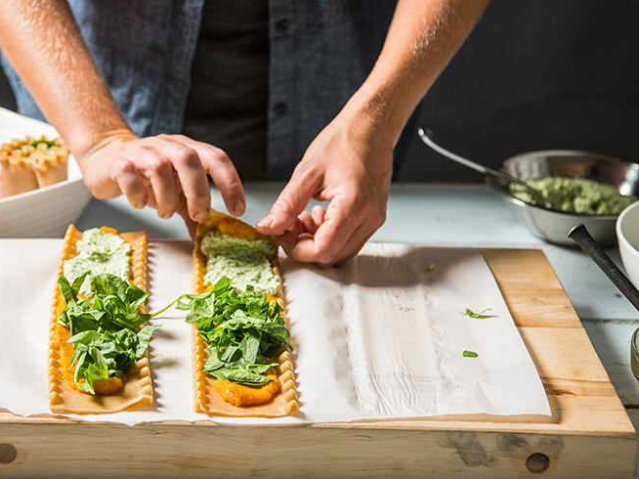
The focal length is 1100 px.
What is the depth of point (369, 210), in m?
0.815
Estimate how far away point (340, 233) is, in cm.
79.9
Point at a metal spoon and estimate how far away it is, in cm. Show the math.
Location: (482, 167)
Endpoints: (419, 136), (554, 206)
Size in the image = √((554 - 419)² + (206 - 136)²) = 152 px
True size ≈ 13.1 cm
Depth = focal length × true size / size in the image = 1100 × 13.1 / 152 = 94.8 cm
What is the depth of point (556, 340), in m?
0.756
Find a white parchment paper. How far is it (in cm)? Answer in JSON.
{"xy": [331, 326], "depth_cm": 76.0}
